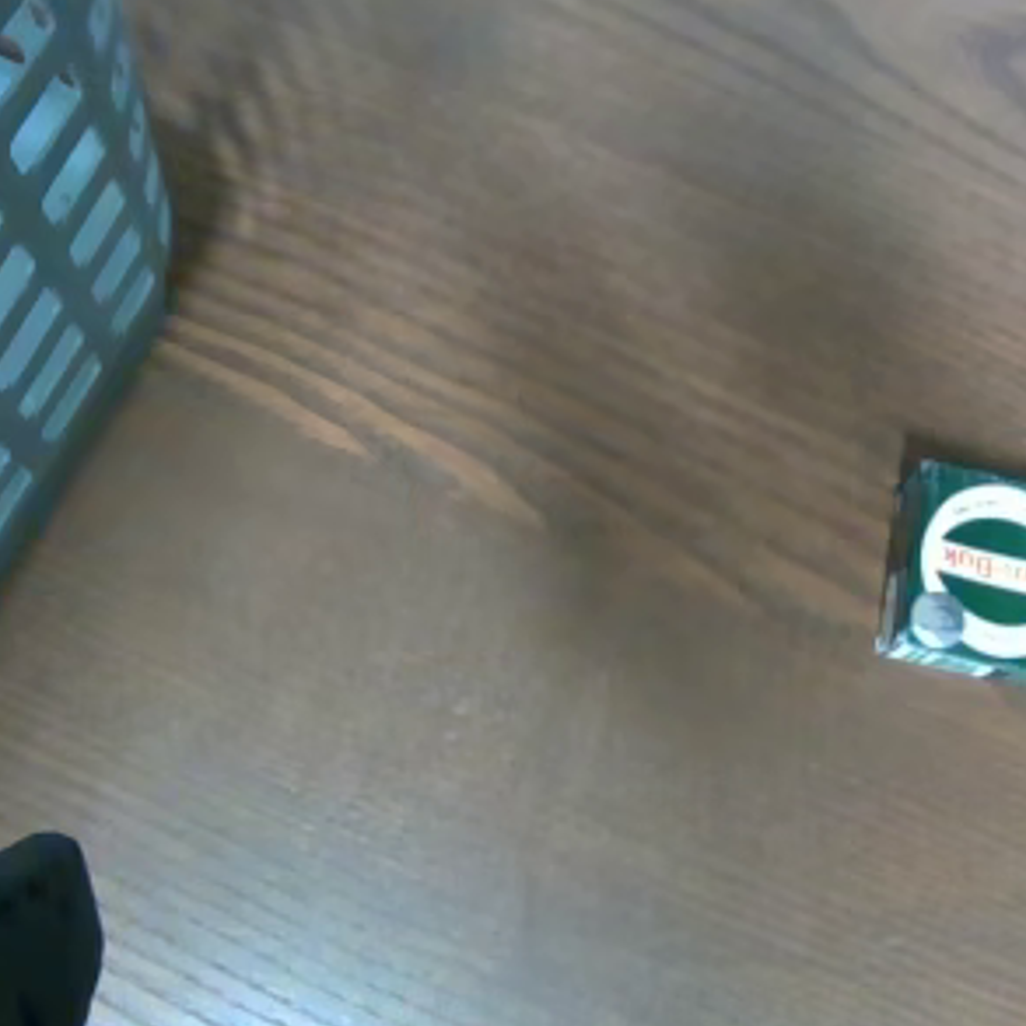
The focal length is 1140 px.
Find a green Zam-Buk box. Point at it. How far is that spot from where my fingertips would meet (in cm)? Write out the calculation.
Where the fingertips would meet: pixel (623, 902), depth ~ 9.5 cm
Green Zam-Buk box: pixel (996, 537), depth ~ 36.6 cm
Ahead = object depth - fingertip depth = 36.6 - 9.5 = 27.1 cm
Right of the fingertips ~ 11.7 cm
Down from the fingertips ~ -2.2 cm
Total distance = sqrt(ahead**2 + right**2 + down**2) = sqrt(27.1**2 + 11.7**2 + (-2.2)**2) = 29.6 cm
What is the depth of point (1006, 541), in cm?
36.6
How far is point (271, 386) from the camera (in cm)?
38.2
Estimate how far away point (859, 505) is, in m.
0.393
